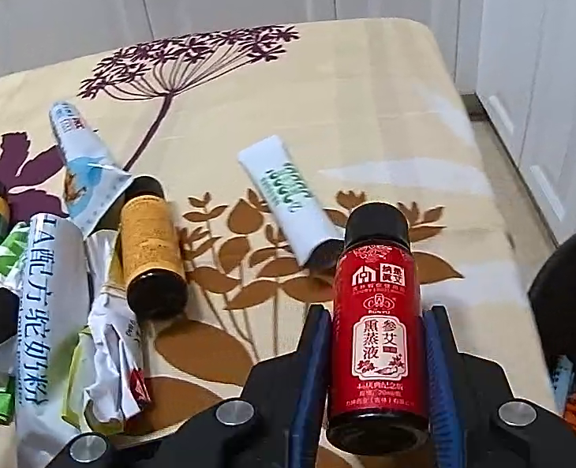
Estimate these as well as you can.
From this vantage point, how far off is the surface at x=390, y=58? It's 29.1 centimetres away.
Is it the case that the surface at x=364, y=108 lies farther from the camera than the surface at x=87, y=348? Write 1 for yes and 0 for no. 1
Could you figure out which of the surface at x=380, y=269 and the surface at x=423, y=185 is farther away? It would be the surface at x=423, y=185.
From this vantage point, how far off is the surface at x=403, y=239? Its depth is about 13.3 centimetres.
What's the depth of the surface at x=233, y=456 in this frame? That's 7.6 centimetres.
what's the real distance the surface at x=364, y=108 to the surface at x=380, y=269 I get 15.5 centimetres.
